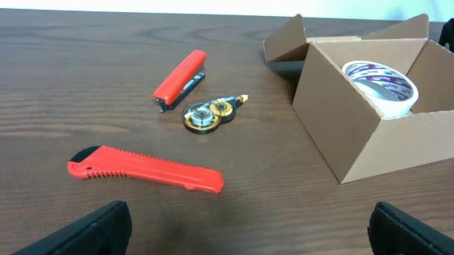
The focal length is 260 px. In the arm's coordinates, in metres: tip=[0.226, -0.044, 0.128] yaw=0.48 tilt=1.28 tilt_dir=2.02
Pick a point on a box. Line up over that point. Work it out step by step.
Box: at (371, 145)
Where the gripper would land: below the image
Offset right in the image: about 0.124 m
Offset up in the image: about 0.117 m
Image right, in the arm's axes = (cos(yaw), sin(yaw)) = (cos(0.48), sin(0.48)) = (0.887, 0.462)
Image up, in the arm's axes = (-sin(yaw), cos(yaw)) = (-0.462, 0.887)
Move = offset right * image right + offset up * image up = 0.124 * (0.887, 0.462) + 0.117 * (-0.462, 0.887) = (0.056, 0.161) m
Target = tip + move = (0.226, -0.044) + (0.056, 0.161) = (0.282, 0.117) m
Distance to move = sqrt(0.056^2 + 0.161^2) = 0.170 m
Lined up to begin with (within 0.02 m)? 0.170 >= 0.02, so no
